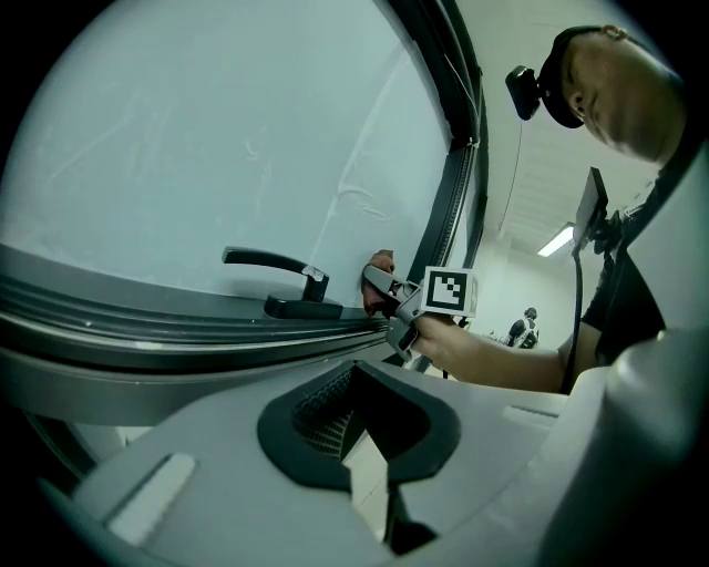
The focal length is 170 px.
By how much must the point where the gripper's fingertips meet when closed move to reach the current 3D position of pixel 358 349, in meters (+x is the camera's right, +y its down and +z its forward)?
(-0.001, 0.074, 0.190)

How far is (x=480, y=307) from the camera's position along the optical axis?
2.788 metres

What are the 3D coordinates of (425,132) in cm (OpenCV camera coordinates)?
(20.5, -43.0, 36.2)

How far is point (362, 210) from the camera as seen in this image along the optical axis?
293 mm

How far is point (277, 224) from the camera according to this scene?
190 millimetres

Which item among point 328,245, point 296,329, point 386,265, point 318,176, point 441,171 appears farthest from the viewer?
point 441,171

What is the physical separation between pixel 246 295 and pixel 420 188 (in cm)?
50.0

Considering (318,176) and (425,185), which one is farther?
(425,185)

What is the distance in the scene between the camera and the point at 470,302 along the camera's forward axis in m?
0.192

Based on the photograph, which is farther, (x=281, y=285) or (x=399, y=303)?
(x=399, y=303)

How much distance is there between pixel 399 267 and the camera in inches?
19.06

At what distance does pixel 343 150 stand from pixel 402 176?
192 millimetres

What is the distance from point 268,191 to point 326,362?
0.795 feet

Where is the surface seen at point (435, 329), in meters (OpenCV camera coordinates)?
(0.116, 0.068, 0.220)

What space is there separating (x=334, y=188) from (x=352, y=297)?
0.715 feet

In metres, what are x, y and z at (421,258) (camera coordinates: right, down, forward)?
(0.226, -0.079, 0.539)

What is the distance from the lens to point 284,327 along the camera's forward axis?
6.75 inches

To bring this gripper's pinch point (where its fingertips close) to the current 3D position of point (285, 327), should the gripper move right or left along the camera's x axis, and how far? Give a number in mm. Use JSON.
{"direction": "left", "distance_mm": 84}

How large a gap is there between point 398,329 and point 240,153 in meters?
0.312

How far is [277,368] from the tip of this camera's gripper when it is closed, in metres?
0.121

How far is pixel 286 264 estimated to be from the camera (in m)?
0.171

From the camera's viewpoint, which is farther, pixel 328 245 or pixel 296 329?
pixel 328 245

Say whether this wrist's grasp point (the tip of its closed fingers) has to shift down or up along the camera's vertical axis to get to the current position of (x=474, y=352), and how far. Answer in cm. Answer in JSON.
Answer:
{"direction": "down", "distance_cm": 4.5}

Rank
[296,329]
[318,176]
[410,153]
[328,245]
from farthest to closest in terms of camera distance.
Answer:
[410,153], [328,245], [318,176], [296,329]

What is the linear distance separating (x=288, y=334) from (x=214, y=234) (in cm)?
13.4

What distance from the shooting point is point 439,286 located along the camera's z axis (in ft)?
0.699

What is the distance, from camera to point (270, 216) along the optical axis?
180mm
